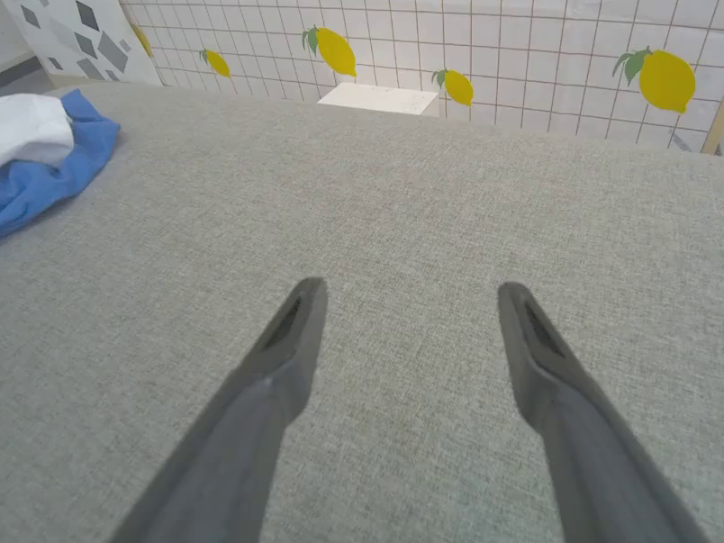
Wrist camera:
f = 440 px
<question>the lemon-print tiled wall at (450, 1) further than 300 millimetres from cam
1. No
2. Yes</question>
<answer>2</answer>
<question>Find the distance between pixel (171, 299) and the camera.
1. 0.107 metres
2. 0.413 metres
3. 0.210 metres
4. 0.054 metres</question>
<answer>3</answer>
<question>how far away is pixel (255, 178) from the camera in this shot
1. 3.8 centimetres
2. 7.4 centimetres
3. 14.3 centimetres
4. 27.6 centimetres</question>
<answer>4</answer>
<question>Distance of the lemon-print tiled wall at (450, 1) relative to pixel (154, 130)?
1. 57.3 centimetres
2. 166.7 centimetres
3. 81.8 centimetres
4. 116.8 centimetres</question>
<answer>1</answer>
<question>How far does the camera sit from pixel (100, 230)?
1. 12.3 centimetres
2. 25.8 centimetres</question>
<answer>2</answer>
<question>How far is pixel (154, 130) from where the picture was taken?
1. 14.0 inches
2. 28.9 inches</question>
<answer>1</answer>
